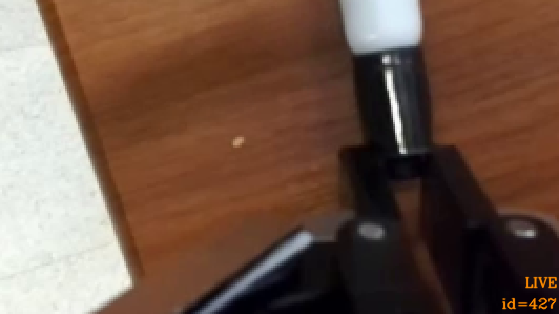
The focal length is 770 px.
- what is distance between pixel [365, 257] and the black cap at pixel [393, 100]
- My estimate is 2.2 inches.
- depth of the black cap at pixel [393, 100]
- I'd estimate 6.4 inches.
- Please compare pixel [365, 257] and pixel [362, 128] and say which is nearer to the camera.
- Pixel [365, 257], by the look of it.
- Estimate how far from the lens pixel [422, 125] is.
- Its depth is about 6.5 inches.
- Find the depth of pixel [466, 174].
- Estimated at 5.9 inches.
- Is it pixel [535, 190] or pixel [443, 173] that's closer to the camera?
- That would be pixel [443, 173].
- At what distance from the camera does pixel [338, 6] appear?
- Its depth is about 6.9 inches.
